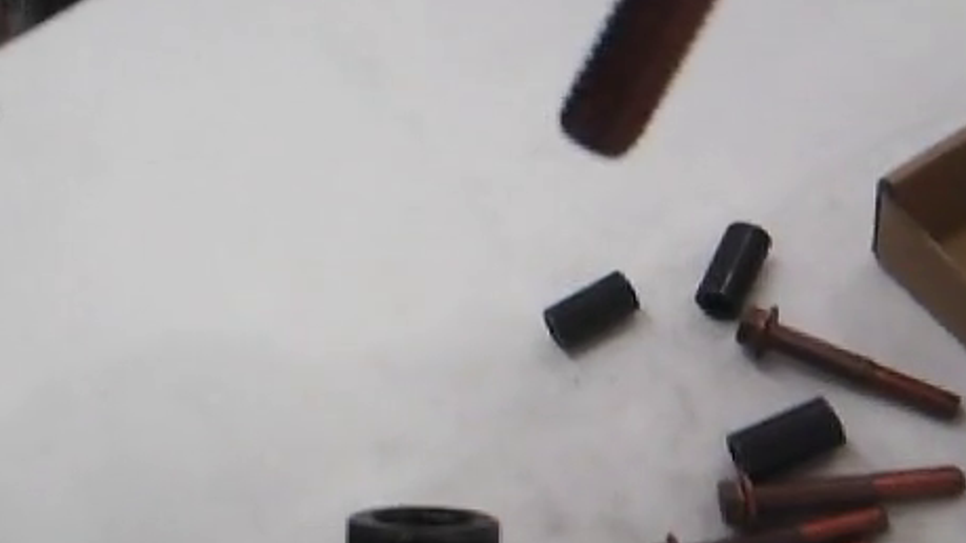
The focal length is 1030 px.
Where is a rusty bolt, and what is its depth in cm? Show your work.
Position in the image: (750, 504)
Opposite edges: (720, 501), (962, 492)
Size in pixels = √((962 − 720)² + (501 − 492)²) = 242 px
Physical size ≈ 7.4 cm
Distance from the camera = focal length × physical size / size in pixels = 1030 × 7.4 / 242 = 31.5 cm
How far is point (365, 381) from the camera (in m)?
0.417
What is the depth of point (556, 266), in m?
0.422
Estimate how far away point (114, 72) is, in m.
0.588
